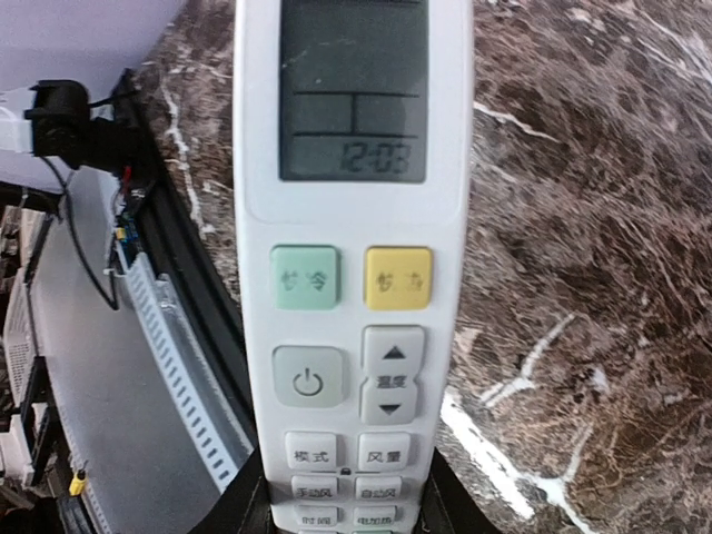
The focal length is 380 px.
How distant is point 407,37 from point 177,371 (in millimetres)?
350

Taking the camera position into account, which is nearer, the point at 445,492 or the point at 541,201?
the point at 445,492

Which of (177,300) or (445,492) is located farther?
(177,300)

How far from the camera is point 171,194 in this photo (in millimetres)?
366

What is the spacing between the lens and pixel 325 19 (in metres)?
0.048

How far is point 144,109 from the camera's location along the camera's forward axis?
0.438 meters

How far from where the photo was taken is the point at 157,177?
1.249ft

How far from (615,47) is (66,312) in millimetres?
738

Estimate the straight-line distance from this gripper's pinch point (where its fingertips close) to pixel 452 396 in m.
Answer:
0.128

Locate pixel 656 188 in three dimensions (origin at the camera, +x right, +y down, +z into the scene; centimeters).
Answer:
(16.8, -4.3, 15.5)

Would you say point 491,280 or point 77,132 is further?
point 77,132

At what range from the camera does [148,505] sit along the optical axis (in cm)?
34.8

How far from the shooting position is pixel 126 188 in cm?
40.4

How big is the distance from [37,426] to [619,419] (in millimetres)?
898

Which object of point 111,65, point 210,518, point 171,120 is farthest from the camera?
point 111,65

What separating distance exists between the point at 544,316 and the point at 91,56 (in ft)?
2.223

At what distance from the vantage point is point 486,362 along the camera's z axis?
197mm

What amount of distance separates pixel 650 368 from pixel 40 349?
0.893 metres

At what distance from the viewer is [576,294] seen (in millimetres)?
176

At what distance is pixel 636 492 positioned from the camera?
140 mm

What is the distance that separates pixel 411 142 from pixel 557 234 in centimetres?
16.8

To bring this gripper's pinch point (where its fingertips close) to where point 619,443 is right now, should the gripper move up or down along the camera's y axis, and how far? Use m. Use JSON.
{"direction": "down", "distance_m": 0.041}

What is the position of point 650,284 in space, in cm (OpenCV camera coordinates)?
(15.9, 0.8, 15.5)

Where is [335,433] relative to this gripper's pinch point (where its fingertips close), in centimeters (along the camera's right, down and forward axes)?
(-0.2, -2.1, -2.7)

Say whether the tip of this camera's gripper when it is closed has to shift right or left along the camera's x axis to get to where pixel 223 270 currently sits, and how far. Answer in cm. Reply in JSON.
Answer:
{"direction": "left", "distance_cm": 10.3}

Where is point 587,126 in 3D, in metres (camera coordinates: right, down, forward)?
(0.139, -0.081, 0.177)

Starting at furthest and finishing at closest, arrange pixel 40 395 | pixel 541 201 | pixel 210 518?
pixel 40 395
pixel 541 201
pixel 210 518
